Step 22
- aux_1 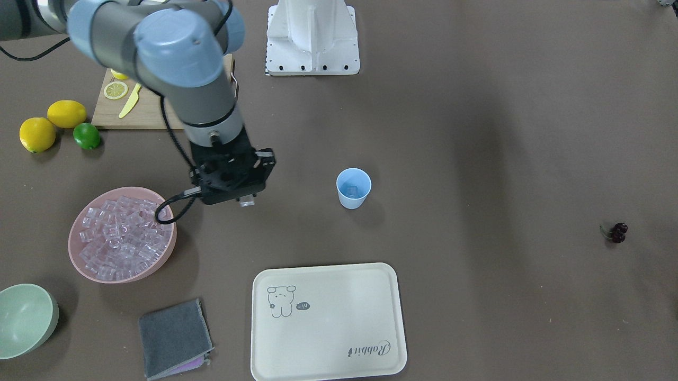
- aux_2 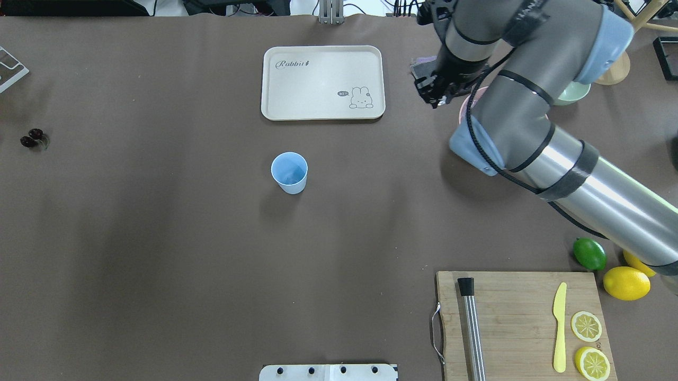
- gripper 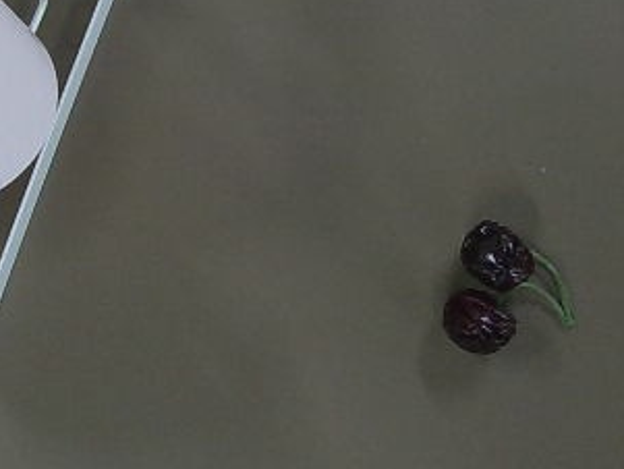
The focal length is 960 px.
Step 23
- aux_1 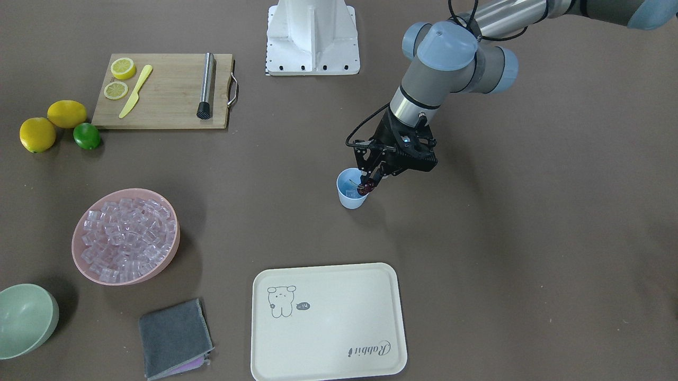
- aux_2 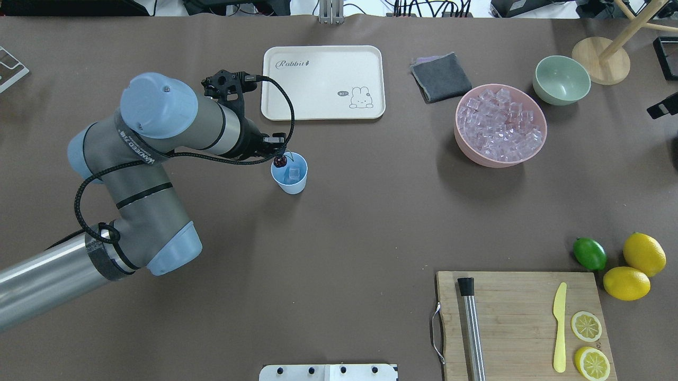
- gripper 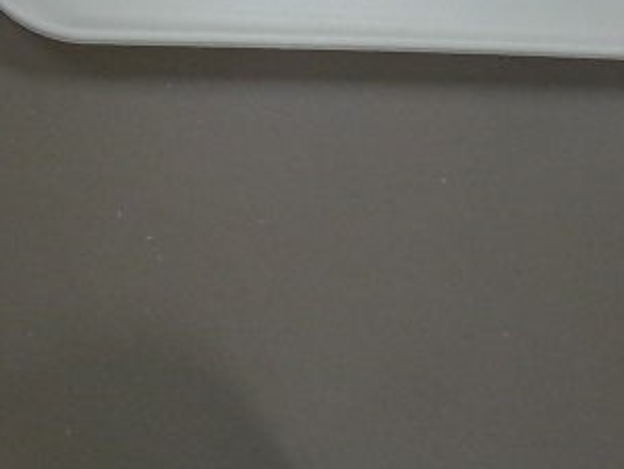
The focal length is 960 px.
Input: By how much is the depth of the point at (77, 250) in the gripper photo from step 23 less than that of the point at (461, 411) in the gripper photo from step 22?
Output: 11.5 cm
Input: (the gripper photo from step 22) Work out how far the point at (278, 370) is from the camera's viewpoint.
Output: 38.9 cm
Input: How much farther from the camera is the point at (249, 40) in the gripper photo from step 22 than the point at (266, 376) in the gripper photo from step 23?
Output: 11.3 cm
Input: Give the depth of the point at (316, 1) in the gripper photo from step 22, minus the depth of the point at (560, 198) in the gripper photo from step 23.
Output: 7.0 cm
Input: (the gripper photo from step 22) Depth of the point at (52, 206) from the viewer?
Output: 39.3 cm
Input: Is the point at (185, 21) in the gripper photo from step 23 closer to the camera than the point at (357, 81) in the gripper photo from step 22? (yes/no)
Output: Yes
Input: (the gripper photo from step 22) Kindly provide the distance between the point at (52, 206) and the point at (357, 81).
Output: 13.6 cm
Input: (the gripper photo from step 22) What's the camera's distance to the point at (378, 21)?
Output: 40.1 cm
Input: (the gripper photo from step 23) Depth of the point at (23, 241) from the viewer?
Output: 26.8 cm
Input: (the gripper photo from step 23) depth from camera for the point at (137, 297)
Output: 27.7 cm
